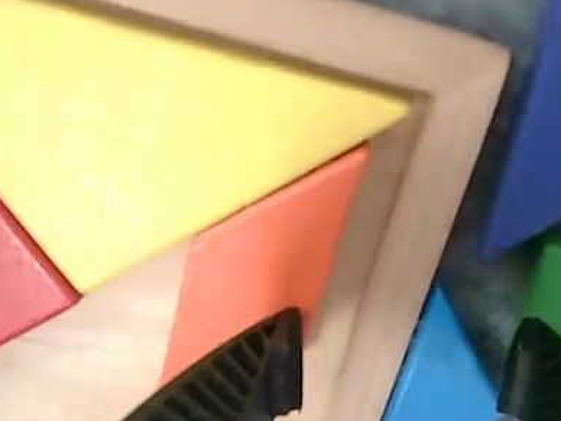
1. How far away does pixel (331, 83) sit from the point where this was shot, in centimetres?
10.9cm
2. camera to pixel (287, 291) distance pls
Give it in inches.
4.9in
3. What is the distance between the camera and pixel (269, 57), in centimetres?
11.1cm
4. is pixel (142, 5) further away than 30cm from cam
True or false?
False
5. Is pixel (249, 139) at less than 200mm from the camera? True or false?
True
